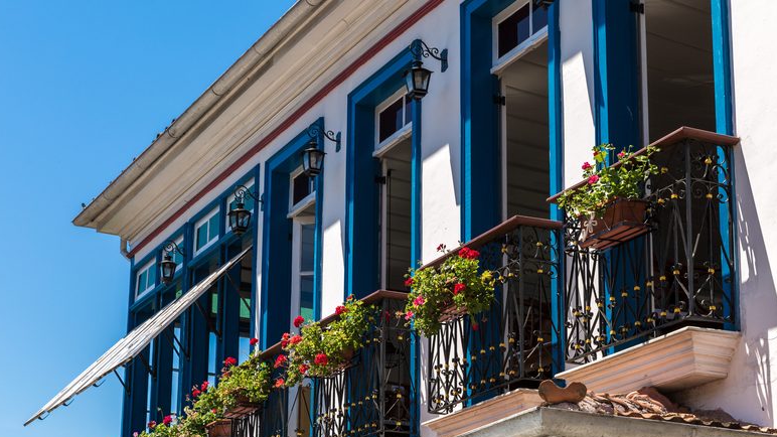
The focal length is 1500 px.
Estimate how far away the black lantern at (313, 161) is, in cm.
1327.3
